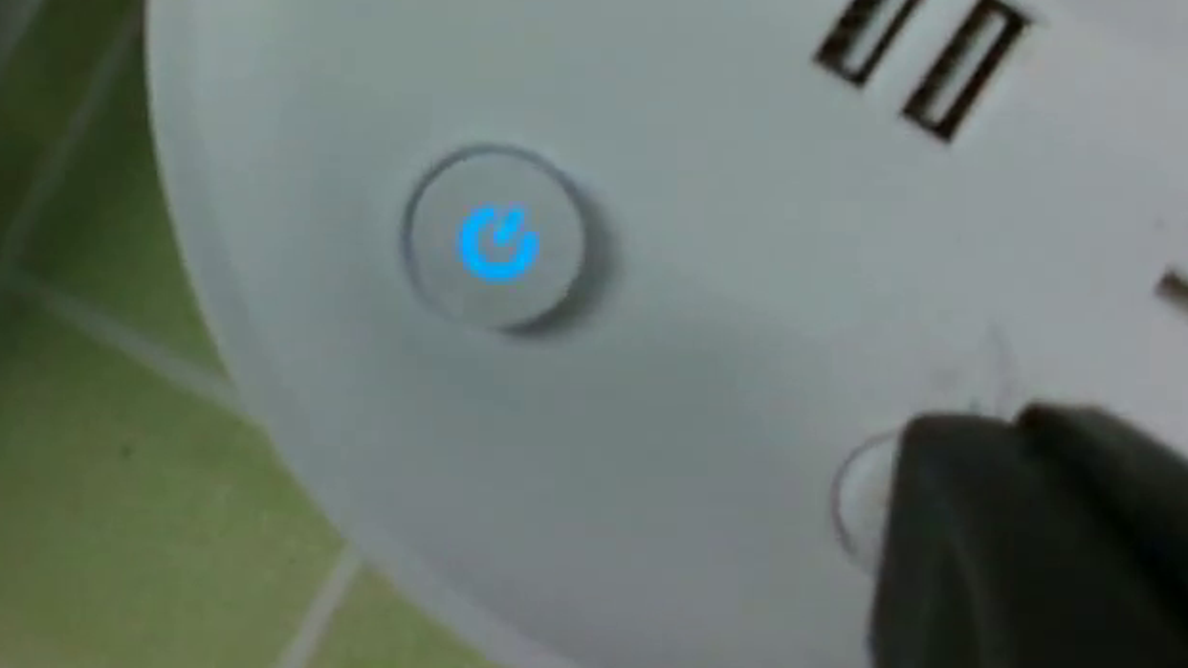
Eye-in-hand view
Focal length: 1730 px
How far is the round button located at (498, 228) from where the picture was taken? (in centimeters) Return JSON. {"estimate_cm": 14.7}
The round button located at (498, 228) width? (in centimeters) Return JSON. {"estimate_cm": 1.5}
